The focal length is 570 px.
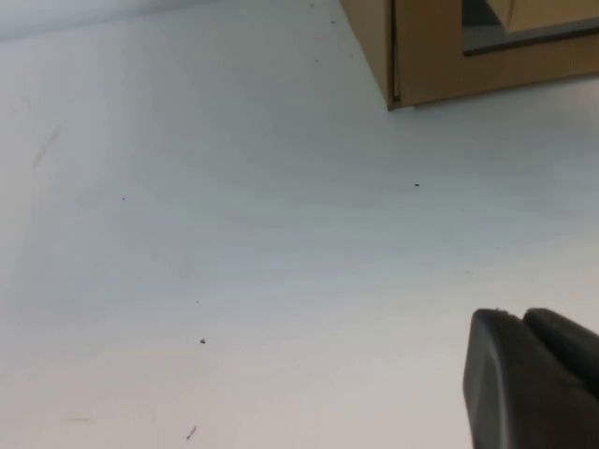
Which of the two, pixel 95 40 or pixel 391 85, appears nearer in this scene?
pixel 391 85

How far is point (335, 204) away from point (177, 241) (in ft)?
0.332

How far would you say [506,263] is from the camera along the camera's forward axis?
30.1cm

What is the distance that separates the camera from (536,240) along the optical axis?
31.0 cm

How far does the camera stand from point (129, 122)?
0.473 m

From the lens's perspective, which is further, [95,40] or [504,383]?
[95,40]

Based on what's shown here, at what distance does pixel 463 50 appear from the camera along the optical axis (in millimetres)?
389

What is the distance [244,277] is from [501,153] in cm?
18.6

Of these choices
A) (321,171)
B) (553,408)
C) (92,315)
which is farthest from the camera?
(321,171)

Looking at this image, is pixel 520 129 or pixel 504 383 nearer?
pixel 504 383

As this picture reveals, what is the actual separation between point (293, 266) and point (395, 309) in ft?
0.211

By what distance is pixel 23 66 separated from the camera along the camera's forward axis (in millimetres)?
592

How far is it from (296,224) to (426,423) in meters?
0.144

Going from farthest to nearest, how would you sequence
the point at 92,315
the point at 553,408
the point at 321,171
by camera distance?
the point at 321,171 → the point at 92,315 → the point at 553,408

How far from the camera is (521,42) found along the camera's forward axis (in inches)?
15.28

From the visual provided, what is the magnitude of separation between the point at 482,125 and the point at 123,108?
29.6 cm

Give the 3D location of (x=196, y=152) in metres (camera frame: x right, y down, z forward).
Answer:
(-0.073, -0.059, 0.424)

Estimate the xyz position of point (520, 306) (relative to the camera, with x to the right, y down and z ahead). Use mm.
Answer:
(112, 37, 281)

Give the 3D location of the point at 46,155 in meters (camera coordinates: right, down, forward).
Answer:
(-0.195, -0.060, 0.451)

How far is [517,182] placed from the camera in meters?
0.346

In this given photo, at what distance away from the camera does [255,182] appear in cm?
38.5

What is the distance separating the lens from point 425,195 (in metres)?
0.349

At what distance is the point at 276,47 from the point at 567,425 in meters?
0.510
